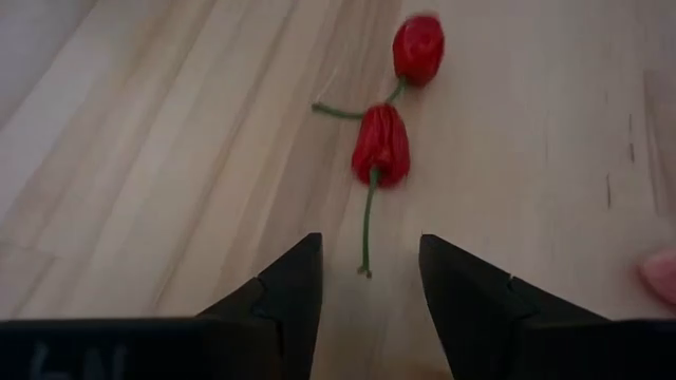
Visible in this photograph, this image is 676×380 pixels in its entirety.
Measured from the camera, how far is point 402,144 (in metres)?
0.12

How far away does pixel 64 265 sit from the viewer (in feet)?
0.37

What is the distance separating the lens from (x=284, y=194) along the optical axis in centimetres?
12.5

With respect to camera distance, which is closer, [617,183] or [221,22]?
[617,183]

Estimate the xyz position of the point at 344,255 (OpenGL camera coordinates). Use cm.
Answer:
(0.1, -2.1, -11.6)

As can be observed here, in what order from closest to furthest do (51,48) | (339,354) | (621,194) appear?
(339,354), (621,194), (51,48)

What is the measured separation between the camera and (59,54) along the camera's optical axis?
0.15 metres

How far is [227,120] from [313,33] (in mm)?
60

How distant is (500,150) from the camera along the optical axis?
13.4 cm

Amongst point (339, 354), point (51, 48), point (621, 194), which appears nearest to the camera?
point (339, 354)

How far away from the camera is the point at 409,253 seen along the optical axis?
11.6cm

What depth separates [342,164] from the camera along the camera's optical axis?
13.0cm

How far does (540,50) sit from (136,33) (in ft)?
0.62

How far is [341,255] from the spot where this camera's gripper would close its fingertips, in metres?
0.01

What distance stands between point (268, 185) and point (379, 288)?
5.4cm

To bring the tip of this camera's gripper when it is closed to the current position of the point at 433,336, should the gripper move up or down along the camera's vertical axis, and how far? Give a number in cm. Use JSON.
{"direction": "down", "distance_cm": 2.5}

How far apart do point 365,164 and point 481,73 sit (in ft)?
0.24

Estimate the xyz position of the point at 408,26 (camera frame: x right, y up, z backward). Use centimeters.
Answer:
(2.6, 6.4, -13.1)

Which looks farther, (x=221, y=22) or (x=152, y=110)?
(x=221, y=22)

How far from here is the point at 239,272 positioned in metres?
0.11

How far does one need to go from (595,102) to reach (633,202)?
0.151ft

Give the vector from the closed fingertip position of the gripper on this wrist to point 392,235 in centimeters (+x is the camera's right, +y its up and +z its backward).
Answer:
(0.8, 0.4, -0.9)

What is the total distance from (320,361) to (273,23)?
14.7 cm

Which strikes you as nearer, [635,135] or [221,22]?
[635,135]

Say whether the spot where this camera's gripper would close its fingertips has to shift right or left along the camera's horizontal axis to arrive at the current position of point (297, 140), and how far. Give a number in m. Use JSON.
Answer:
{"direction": "left", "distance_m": 0.027}

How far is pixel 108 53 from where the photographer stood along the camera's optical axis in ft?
0.50

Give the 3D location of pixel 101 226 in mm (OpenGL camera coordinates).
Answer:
(-84, -12, -119)
